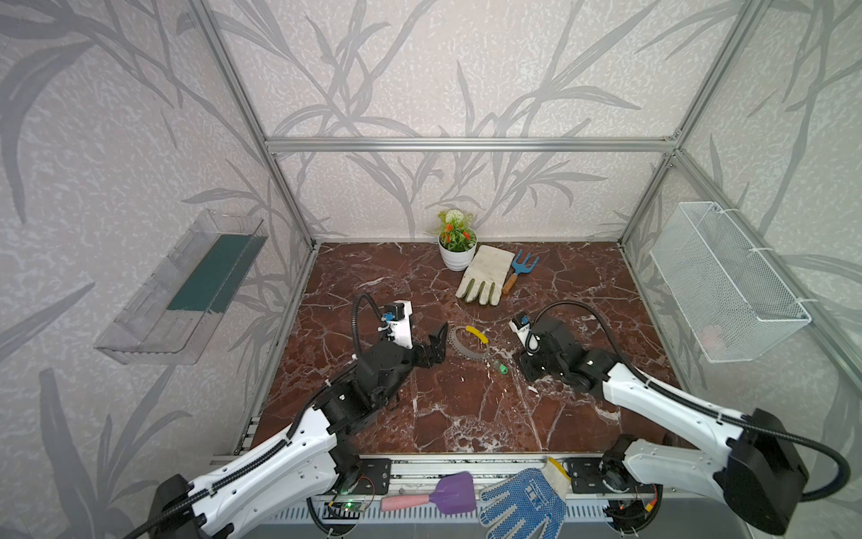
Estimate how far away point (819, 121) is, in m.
0.62
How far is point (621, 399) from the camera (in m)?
0.55
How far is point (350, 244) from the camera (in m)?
1.25
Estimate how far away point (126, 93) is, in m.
0.58
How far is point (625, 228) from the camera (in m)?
1.24
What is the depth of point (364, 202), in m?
1.16
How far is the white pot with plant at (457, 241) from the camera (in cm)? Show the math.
Real span: about 20.9 cm
Edge pixels: (457, 210), (457, 272)
Span in pixels = 272 - 210 = 62 px
Focal length: about 330 px
Depth = focal length * real span / span in pixels = 330 * 20.9 / 62 = 111.2 cm
